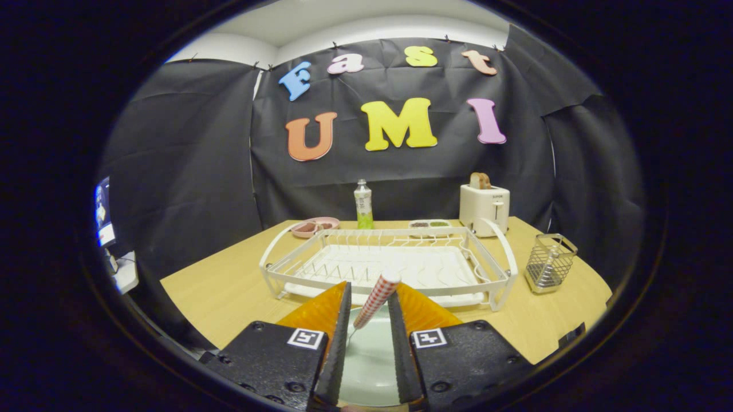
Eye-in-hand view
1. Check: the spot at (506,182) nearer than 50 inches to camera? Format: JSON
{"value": true}
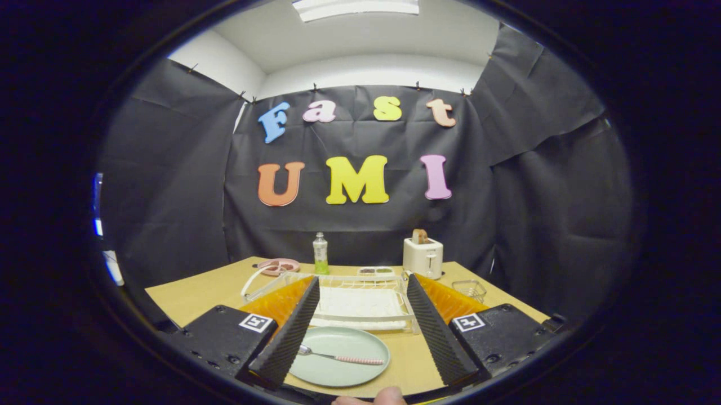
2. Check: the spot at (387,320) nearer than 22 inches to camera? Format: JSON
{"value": true}
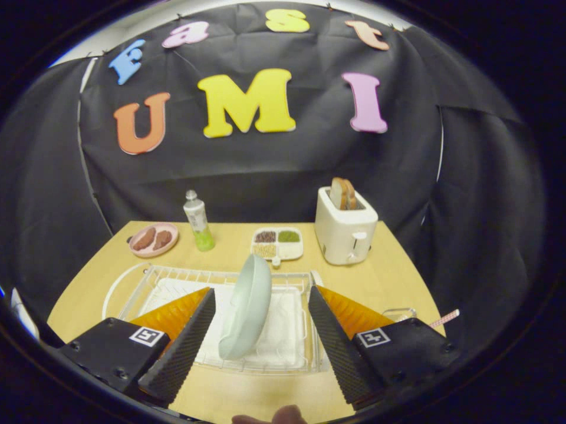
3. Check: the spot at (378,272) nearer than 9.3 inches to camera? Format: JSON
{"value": false}
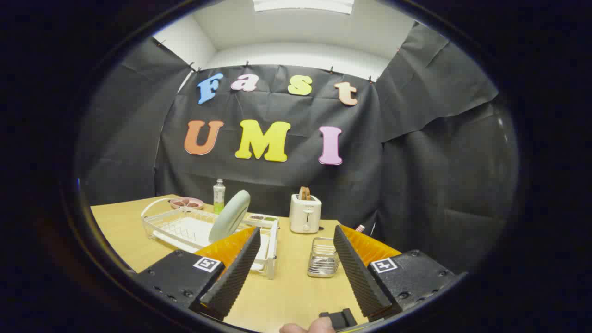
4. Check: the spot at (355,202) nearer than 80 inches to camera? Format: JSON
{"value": true}
